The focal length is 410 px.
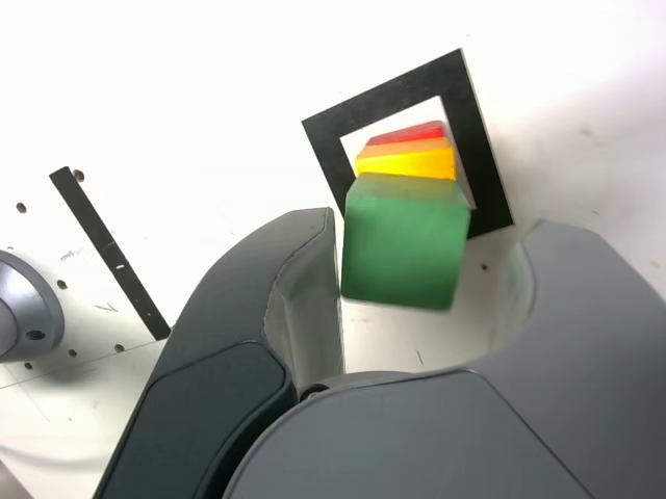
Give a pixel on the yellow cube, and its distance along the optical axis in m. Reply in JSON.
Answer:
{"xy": [409, 162], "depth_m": 0.164}

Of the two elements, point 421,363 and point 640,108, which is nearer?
point 640,108

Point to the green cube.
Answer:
[403,242]

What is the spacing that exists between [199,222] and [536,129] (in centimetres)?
22.2

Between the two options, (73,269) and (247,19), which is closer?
(247,19)

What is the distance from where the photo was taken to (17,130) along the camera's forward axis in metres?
0.29

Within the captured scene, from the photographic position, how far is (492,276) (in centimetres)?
26.1

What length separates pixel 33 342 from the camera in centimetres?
34.1

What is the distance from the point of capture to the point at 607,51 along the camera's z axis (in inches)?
8.05

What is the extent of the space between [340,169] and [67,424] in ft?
1.26

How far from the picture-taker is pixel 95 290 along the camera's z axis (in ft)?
1.08

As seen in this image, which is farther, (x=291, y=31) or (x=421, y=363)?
(x=421, y=363)

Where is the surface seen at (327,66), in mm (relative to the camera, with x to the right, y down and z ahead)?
(-1, -106, 232)

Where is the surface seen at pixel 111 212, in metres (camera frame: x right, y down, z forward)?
(-0.161, -0.028, 0.298)

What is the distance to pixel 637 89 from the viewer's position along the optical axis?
0.21m

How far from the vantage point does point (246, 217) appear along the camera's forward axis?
0.28 metres

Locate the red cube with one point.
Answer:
(409, 133)

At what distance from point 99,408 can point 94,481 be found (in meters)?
0.11

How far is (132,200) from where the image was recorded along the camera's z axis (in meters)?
0.29

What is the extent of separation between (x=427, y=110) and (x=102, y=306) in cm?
29.4
